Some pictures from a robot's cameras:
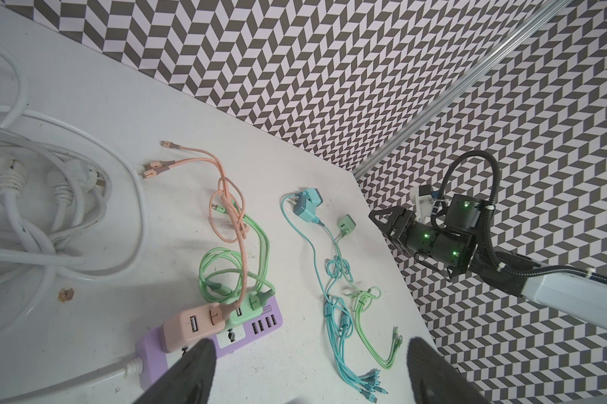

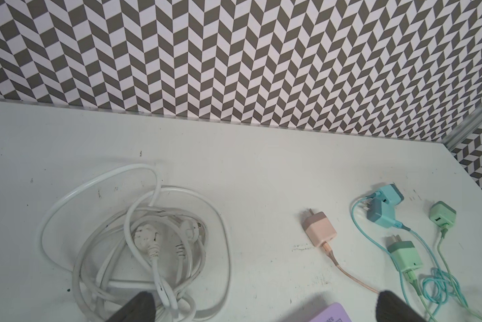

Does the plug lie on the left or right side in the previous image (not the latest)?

Left

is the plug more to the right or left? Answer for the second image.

Right

